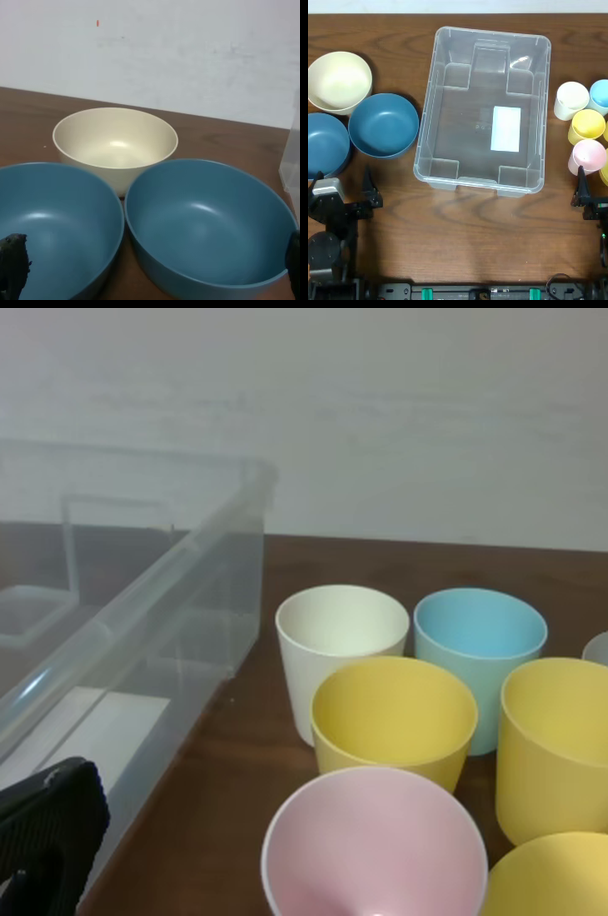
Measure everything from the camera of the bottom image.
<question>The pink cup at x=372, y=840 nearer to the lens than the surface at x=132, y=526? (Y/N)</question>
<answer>Y</answer>
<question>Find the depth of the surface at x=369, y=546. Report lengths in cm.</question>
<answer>59.4 centimetres</answer>
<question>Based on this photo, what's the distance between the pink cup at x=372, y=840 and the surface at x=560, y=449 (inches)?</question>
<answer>18.0 inches</answer>
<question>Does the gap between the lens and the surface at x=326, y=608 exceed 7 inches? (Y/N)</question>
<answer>Y</answer>
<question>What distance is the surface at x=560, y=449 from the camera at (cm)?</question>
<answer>52.5 centimetres</answer>
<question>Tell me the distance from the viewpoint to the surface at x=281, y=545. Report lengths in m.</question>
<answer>0.604 metres</answer>
